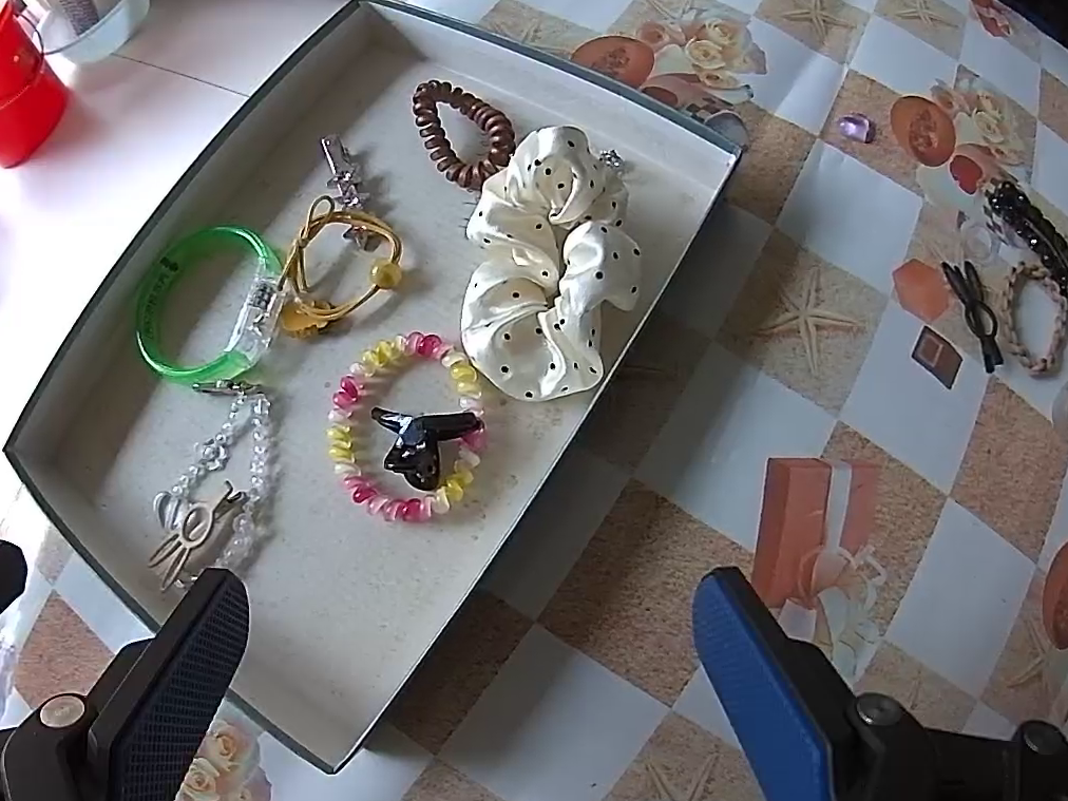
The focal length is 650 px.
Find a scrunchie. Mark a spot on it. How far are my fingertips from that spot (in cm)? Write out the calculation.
Where the fingertips would meet: at (473, 584), depth ≈ 12.9 cm
Scrunchie: at (547, 226), depth ≈ 25.1 cm
Forward = object depth - fingertip depth = 25.1 - 12.9 = 12.2 cm
Right of the fingertips ≈ 3.0 cm
Down from the fingertips ≈ -10.8 cm
Distance = √(forward² + right² + down²) = √(12.2² + 3.0² + (-10.8)²) = 16.6 cm
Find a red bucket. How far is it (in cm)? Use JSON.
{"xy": [1, 97], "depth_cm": 99.5}
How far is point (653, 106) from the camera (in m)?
0.251
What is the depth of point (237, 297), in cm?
28.3
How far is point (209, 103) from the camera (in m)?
1.086
